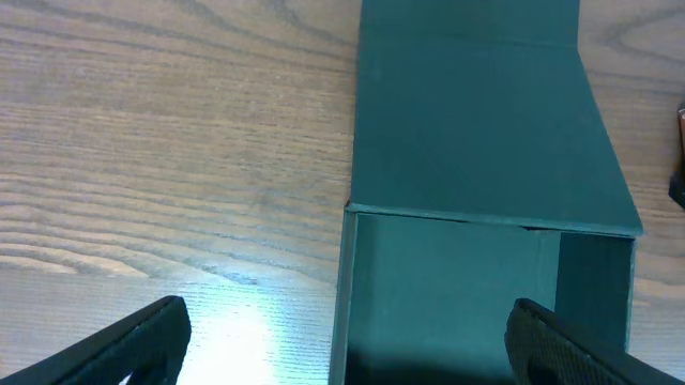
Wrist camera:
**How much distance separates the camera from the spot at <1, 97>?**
0.297 meters

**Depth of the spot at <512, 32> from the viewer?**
0.316 meters

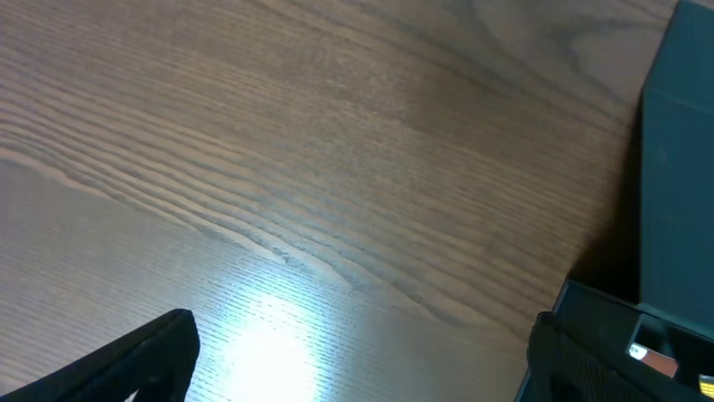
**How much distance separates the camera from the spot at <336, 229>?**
0.303 meters

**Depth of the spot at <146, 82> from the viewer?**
0.307 meters

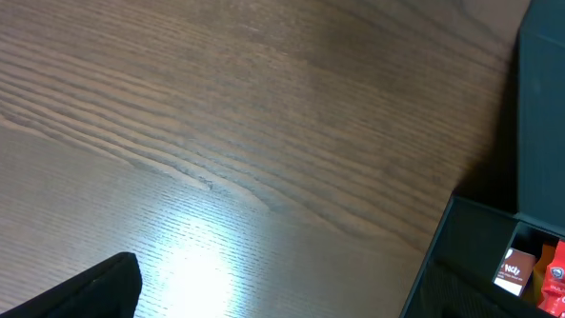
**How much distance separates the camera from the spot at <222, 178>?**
0.295 meters

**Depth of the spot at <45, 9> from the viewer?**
0.279 meters

